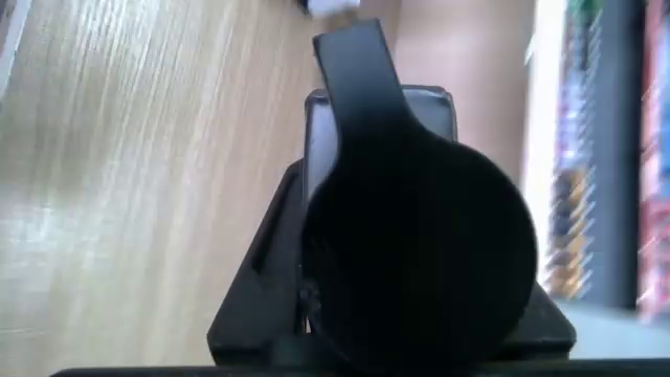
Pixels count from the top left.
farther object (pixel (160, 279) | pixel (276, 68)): pixel (276, 68)
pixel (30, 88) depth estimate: 20.2cm
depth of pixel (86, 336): 23.9cm
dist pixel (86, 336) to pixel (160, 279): 6.0cm
